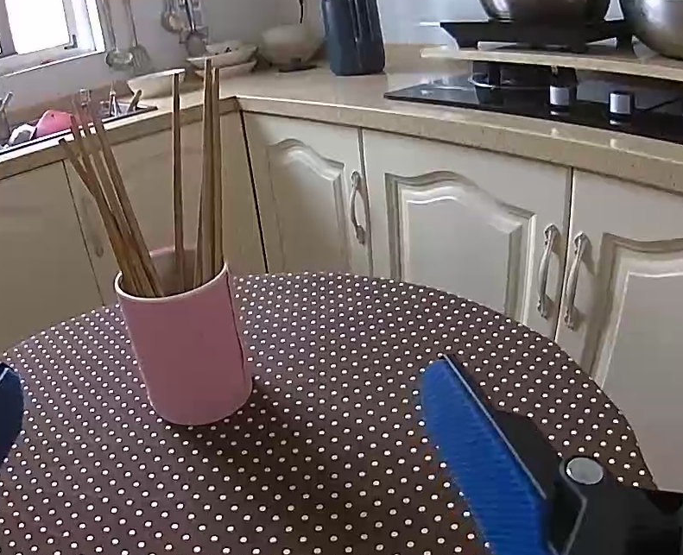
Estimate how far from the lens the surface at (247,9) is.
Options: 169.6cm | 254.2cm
169.6cm
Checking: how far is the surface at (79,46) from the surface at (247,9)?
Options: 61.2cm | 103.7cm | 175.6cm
61.2cm
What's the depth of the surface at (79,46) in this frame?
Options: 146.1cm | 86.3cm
146.1cm
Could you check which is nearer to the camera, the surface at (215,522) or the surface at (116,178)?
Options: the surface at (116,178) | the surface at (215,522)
the surface at (215,522)
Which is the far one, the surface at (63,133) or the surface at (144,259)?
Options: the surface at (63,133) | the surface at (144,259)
the surface at (63,133)
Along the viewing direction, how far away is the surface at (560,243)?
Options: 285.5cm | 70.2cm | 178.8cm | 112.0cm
70.2cm
